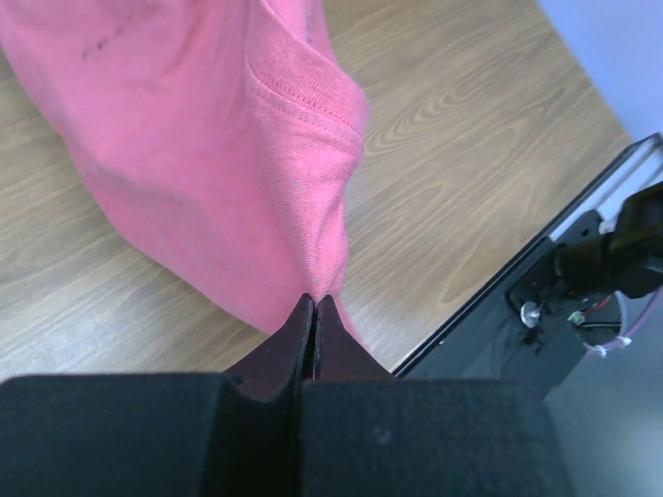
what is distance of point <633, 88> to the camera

57.7 centimetres

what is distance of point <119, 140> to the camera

27.7 centimetres

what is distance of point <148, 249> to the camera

29.3 centimetres

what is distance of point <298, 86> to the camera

15.2 centimetres

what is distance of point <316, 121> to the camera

15.4 centimetres

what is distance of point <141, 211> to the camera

28.1 centimetres

